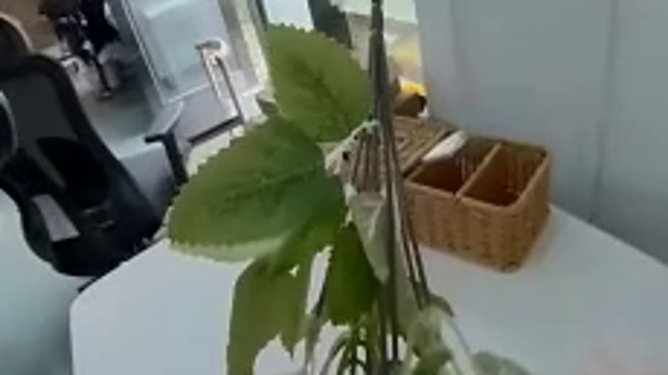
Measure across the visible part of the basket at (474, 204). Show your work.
Actual size ≈ 14.4 cm
Opposite edges: (476, 138), (476, 260)
Size in pixels = 260 - 138 = 122 px
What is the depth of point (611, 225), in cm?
67.9
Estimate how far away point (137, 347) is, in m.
0.451
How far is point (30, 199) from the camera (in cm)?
108.2
